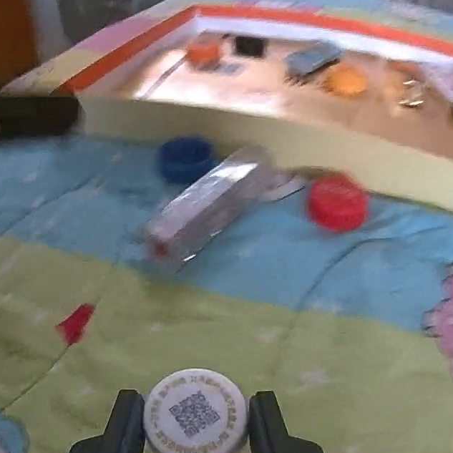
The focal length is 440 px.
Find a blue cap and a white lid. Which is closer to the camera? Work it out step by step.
Blue cap: at (186, 159), depth ≈ 23.6 cm
White lid: at (194, 413), depth ≈ 11.7 cm
Depths: 11.7 < 23.6
Answer: white lid
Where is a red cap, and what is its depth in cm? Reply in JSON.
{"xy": [337, 200], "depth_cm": 20.1}
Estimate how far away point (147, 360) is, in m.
0.166
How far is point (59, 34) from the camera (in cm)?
243.4
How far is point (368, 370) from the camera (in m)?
0.154
